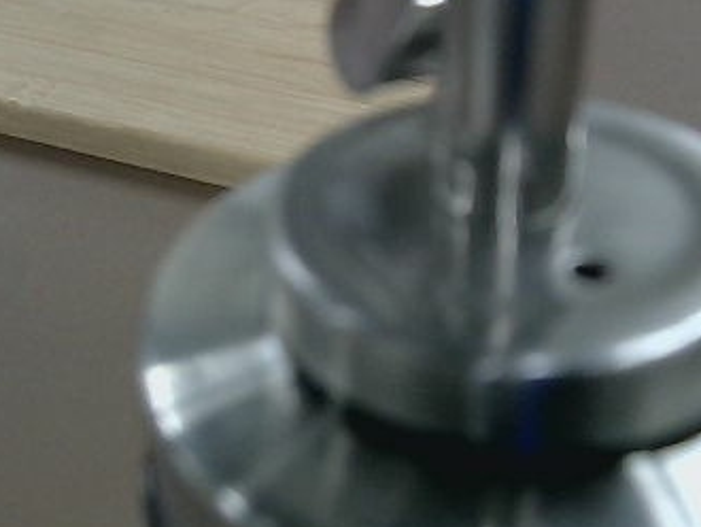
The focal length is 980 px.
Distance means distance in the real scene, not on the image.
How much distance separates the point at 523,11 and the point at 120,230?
252 mm

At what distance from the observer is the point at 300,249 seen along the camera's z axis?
125 mm

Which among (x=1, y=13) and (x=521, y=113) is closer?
(x=521, y=113)

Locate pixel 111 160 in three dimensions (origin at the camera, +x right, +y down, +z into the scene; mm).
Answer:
(-89, -39, 367)

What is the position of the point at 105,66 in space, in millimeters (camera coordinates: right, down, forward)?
(-96, -77, 385)

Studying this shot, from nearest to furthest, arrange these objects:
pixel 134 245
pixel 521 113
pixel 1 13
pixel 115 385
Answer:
pixel 521 113 < pixel 115 385 < pixel 134 245 < pixel 1 13

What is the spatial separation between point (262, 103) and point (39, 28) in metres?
0.11

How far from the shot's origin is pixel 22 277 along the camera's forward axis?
0.32 m

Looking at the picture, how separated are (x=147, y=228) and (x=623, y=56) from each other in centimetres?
20.9

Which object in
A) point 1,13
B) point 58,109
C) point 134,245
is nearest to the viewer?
point 134,245

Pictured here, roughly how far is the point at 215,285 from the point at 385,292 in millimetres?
35

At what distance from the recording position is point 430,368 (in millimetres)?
111

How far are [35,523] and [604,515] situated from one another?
18.6 cm

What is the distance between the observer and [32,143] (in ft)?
1.24

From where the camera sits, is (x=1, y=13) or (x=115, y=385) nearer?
(x=115, y=385)

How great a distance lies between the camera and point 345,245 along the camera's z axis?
4.91 inches

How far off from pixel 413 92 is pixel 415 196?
23.3 centimetres

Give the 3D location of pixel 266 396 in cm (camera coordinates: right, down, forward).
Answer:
(-1.1, 1.7, 12.7)

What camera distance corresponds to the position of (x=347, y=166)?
13.9 centimetres

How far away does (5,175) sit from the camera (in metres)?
0.36

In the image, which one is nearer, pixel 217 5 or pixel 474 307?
pixel 474 307

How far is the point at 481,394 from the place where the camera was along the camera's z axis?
0.11 m

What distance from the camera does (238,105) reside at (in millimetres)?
362
